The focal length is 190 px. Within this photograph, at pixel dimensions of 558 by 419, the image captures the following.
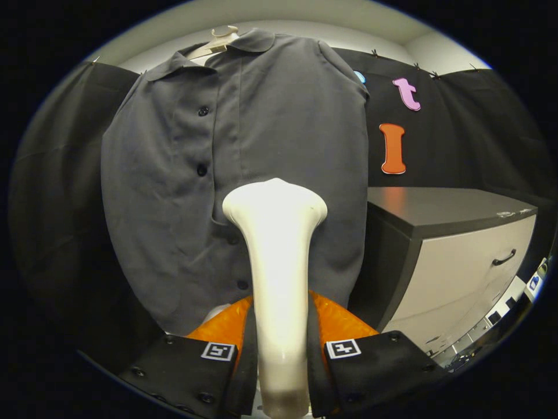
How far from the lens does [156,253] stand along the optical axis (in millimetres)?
243

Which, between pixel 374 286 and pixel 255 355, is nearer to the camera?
pixel 255 355

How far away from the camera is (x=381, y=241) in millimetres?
214

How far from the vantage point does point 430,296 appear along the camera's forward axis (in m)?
0.162

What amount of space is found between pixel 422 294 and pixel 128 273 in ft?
1.493

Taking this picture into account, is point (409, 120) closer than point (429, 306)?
No

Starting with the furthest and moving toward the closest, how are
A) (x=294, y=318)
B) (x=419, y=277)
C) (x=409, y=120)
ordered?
(x=409, y=120), (x=419, y=277), (x=294, y=318)

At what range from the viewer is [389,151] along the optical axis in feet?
2.799

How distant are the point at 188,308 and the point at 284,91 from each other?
16.54 inches

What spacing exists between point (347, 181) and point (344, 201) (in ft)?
0.096

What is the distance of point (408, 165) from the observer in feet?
2.830

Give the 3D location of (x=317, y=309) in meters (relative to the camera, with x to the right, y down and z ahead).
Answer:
(0.025, 0.074, 0.106)

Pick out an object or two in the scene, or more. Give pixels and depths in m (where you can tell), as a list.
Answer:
- dark grey button-up shirt [254, 152]: 0.234 m
- cabinet [463, 261]
- pale hanger [214, 44]
- white garment steamer [278, 249]: 0.124 m

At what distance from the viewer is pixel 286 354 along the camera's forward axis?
7.6 cm

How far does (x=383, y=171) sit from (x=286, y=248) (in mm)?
972

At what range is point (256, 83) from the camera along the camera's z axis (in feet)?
0.727

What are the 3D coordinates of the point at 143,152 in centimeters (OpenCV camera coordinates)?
(-21.3, -10.5, 23.2)

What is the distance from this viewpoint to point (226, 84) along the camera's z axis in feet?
0.734
